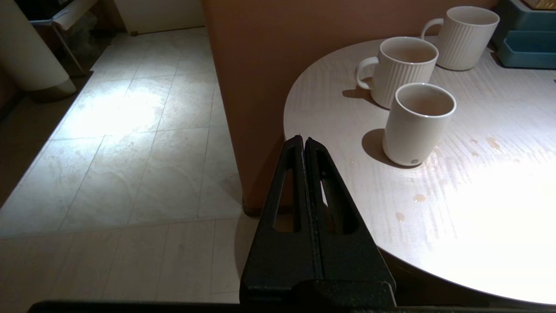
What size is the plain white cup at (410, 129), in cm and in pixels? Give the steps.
Physical size: about 11.6 cm
Endpoints: (393, 161), (434, 85)
Apparent size = sqrt((434 - 393)^2 + (161 - 85)^2) = 86 px
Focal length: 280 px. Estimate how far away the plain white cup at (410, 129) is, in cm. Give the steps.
Depth = focal length * physical size / apparent size = 280 * 11.6 / 86 = 37.8 cm
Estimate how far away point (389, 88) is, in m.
0.477
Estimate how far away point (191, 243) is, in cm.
110.2
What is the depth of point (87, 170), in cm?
135.6
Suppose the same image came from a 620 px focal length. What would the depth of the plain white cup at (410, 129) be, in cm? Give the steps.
Depth = focal length * physical size / apparent size = 620 * 11.6 / 86 = 83.6 cm
